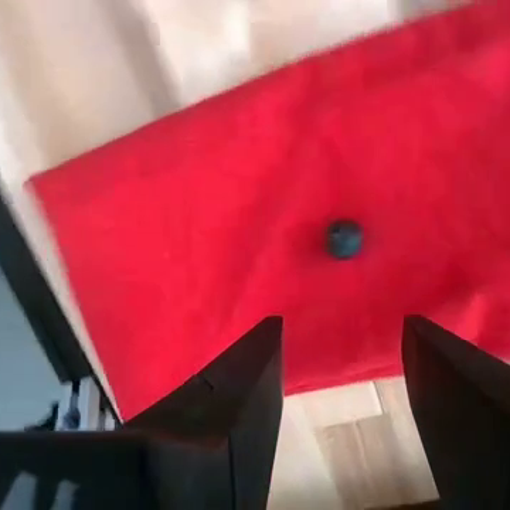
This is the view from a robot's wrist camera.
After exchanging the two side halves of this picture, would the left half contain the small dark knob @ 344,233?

yes

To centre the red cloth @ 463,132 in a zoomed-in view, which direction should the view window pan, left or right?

right

